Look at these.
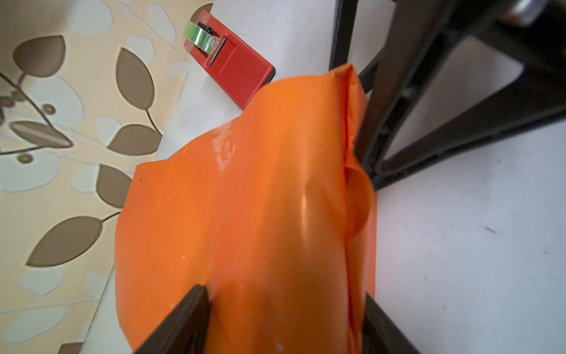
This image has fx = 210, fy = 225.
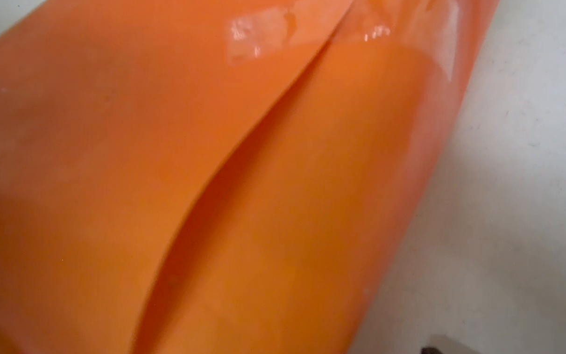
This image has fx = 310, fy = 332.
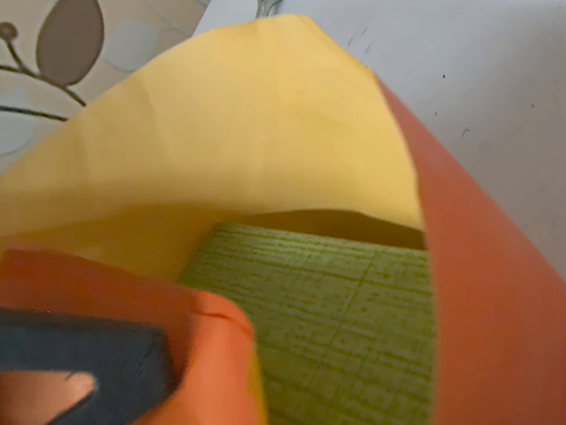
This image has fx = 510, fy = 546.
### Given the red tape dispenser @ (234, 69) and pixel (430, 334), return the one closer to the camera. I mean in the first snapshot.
pixel (430, 334)

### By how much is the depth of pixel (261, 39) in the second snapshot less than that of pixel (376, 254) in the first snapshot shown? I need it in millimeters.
47 millimetres

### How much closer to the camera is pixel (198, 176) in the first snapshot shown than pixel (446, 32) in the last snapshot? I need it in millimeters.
175 millimetres

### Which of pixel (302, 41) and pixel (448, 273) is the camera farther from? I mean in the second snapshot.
pixel (448, 273)

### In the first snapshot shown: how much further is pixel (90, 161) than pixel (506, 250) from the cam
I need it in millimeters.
about 323 millimetres

